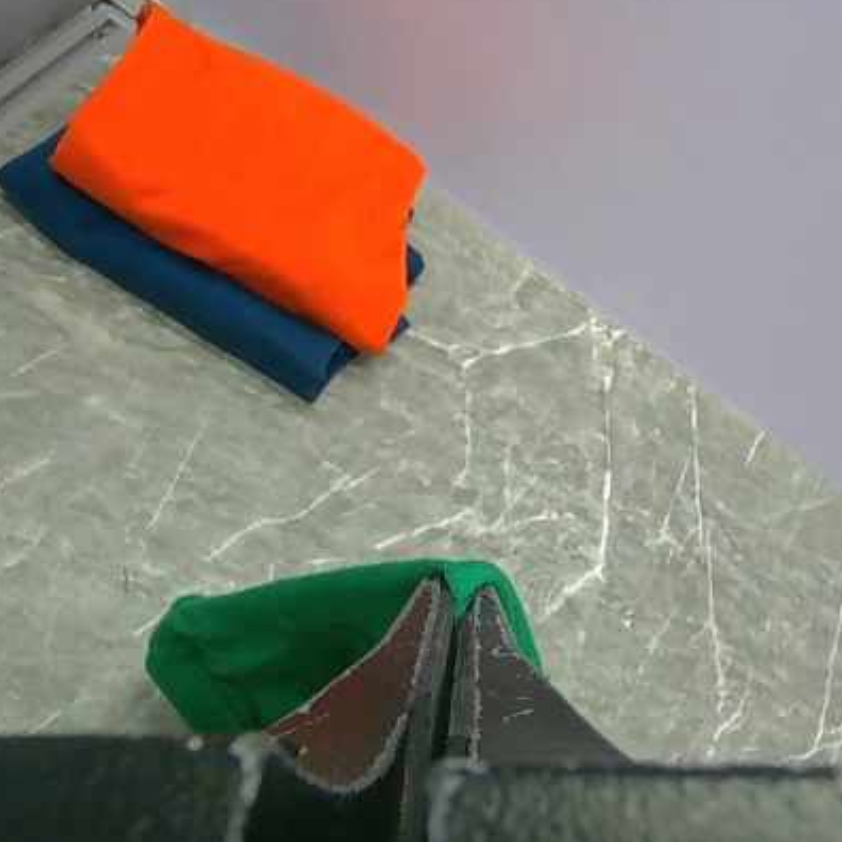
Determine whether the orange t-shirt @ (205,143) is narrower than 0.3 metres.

yes

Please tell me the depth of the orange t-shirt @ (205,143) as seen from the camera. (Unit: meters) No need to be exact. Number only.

0.48

